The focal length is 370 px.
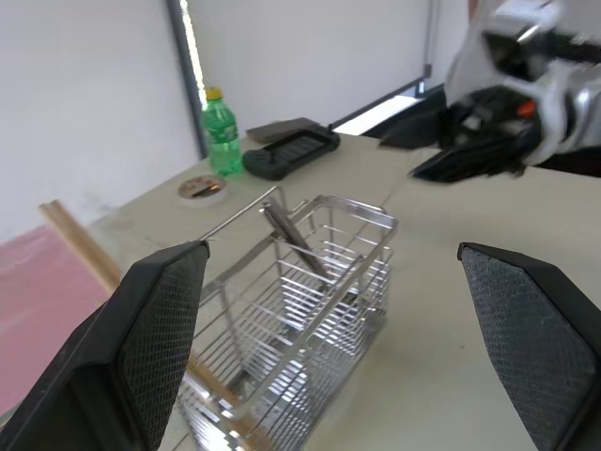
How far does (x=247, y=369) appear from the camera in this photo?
1.143 ft

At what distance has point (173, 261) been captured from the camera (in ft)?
0.266

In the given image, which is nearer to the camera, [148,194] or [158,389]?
[158,389]

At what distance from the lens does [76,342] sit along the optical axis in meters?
0.061

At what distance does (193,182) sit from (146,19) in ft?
1.350

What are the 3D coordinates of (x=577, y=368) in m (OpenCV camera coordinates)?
(0.046, 0.023, 0.060)

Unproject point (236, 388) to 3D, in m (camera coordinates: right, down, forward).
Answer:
(-0.057, 0.145, 0.334)

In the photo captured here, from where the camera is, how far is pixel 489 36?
24.9 cm

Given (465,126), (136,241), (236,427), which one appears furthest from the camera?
(136,241)

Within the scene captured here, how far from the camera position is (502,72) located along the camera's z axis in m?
0.270

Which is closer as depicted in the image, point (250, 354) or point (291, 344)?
point (291, 344)

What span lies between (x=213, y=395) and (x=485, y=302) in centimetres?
16.8

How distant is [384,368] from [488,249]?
294 mm

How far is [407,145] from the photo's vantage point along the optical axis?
31.3cm

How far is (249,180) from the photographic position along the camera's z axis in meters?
0.704

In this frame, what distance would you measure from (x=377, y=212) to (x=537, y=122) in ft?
0.441

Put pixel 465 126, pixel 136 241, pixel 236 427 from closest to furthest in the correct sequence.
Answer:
pixel 236 427
pixel 465 126
pixel 136 241

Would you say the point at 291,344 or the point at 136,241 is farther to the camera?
the point at 136,241

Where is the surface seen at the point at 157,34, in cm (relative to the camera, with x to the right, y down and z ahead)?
(-32.0, -43.6, 82.7)

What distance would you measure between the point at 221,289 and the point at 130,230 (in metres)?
0.377

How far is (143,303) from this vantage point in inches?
2.63

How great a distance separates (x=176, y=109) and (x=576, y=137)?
85.1cm

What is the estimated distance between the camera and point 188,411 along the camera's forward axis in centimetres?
25.1
